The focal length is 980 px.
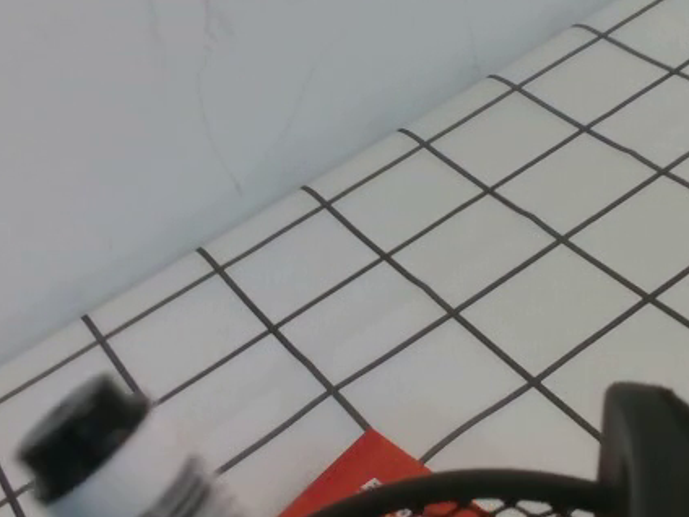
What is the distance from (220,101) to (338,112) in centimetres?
5.4

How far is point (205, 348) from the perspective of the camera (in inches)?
12.93

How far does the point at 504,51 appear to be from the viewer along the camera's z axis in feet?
1.345

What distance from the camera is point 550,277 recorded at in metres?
0.321

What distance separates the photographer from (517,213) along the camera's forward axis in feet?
1.142

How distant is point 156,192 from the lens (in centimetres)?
34.4

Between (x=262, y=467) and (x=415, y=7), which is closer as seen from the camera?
(x=262, y=467)

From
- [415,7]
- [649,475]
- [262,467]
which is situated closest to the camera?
[649,475]

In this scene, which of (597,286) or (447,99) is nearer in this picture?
(597,286)

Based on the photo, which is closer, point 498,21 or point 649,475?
point 649,475

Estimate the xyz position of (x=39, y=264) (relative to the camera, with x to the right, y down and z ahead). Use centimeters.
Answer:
(-10.1, 0.2, 33.0)

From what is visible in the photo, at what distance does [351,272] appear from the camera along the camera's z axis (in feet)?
1.129

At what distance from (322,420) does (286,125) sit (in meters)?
0.119

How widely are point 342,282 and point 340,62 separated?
0.083 m

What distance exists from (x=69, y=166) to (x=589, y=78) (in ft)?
0.686

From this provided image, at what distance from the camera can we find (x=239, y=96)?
34.3 cm

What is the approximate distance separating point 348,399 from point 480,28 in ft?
0.565

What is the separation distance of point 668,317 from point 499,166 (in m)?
0.097

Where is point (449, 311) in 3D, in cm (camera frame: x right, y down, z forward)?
(3.4, 1.7, 32.0)

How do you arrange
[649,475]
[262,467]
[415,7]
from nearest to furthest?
[649,475], [262,467], [415,7]

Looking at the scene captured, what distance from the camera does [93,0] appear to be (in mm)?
291

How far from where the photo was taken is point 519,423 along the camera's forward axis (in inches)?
11.07

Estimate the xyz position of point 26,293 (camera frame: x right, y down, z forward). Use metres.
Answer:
(-0.105, 0.012, 0.333)
